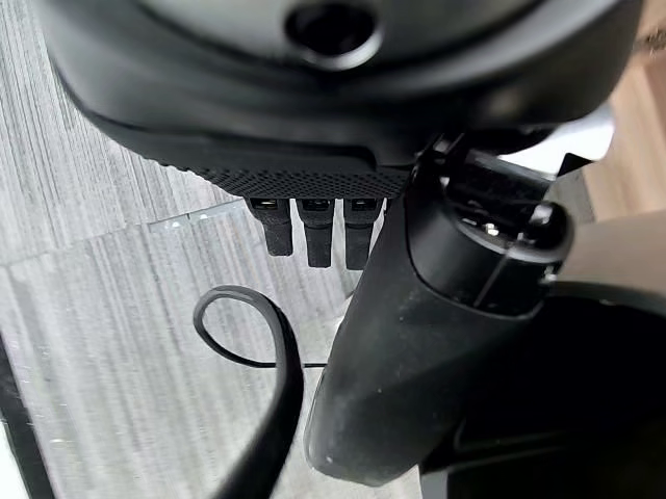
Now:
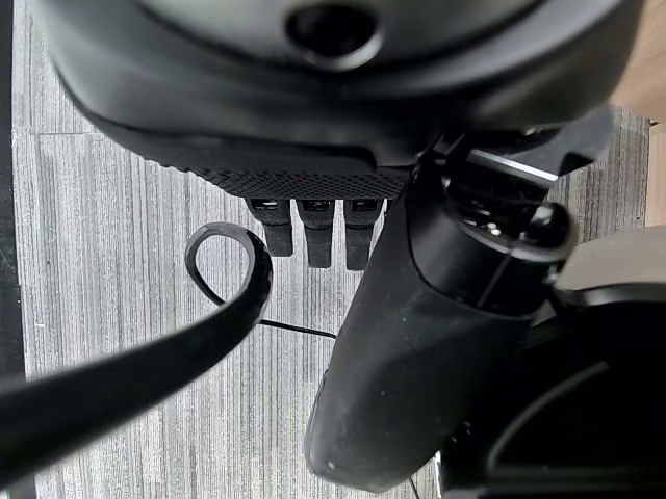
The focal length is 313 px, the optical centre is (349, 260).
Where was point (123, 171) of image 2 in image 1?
[92, 274]
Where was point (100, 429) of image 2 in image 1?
on the gripper
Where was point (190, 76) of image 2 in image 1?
on the gripper
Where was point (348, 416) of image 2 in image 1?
on the gripper
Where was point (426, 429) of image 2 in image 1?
on the gripper
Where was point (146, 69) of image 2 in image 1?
on the gripper
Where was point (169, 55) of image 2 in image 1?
on the gripper
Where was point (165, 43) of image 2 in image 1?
on the gripper
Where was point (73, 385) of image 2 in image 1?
on the gripper
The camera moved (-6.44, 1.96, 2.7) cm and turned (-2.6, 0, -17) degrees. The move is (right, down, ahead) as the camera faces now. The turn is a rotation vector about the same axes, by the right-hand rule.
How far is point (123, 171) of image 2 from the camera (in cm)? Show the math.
In image 1: (92, 274)
Lens distortion: small
Without the rotation = (92, 274) rotated by (2.6, 0, 17) degrees = (100, 184)
Parallax in x = 100 − 123 = -23 px
Pixels from centre = 100 − 349 = -249 px
Depth = (focal length × move right − pixels from centre × move ahead) / parallax = (313 × (-6.44) − (-249) × 2.7) / (-23) = (-2015.72 − (-672.3)) / (-23) = -1343.42 / (-23) = 58.4 cm
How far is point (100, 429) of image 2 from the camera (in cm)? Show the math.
In image 1: it moves with the camera, so can't triangulate
Depth ≈ 4.0 cm
